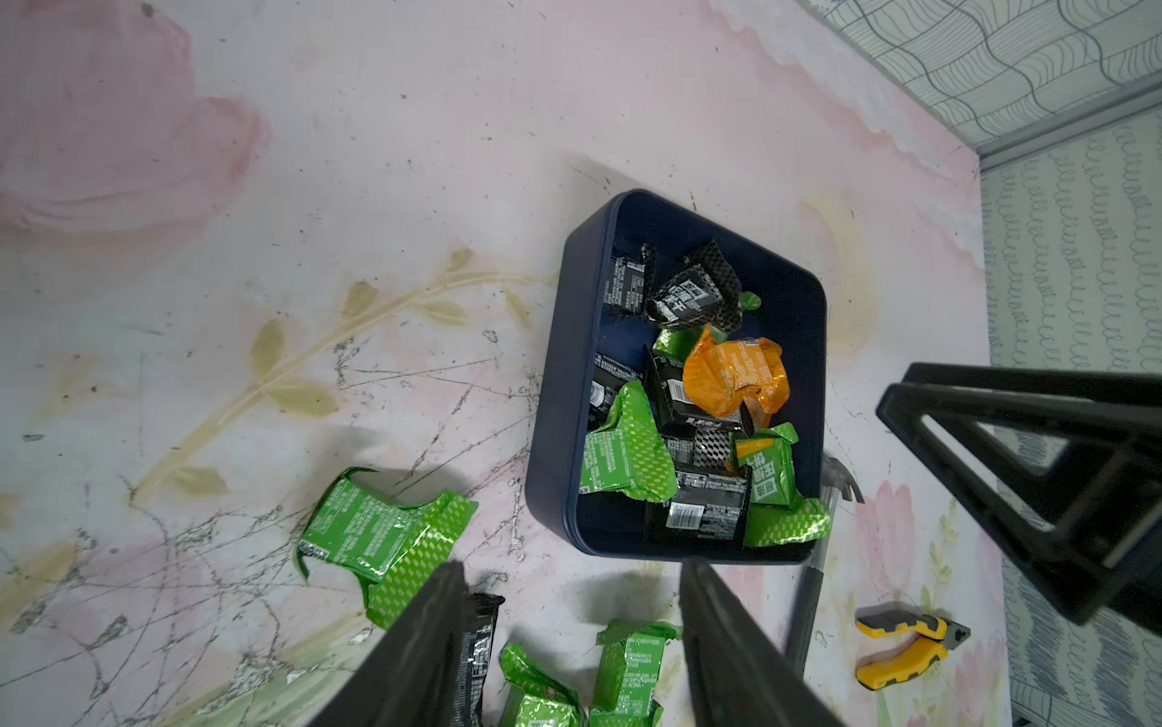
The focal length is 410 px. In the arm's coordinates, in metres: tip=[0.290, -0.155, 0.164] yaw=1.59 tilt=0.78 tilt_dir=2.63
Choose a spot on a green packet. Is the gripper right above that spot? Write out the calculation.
Green packet: at (770, 469)
Going straight down, the gripper lands at: (458, 502)
Offset right in the picture: about 0.203 m
Offset up in the picture: about 0.009 m
Picture right, in the arm's axes = (cos(yaw), sin(yaw)) = (cos(1.59), sin(1.59)) = (-0.019, 1.000)
Picture up, in the arm's axes = (-sin(yaw), cos(yaw)) = (-1.000, -0.019)
Move = offset right * picture right + offset up * picture up = 0.203 * (-0.019, 1.000) + 0.009 * (-1.000, -0.019) = (-0.013, 0.203) m
Goal = tip + move = (0.290, -0.155) + (-0.013, 0.203) = (0.277, 0.048) m
Distance to move = sqrt((-0.013)^2 + 0.203^2) = 0.203 m
Lined up (within 0.02 m)? 0.203 >= 0.02, so no
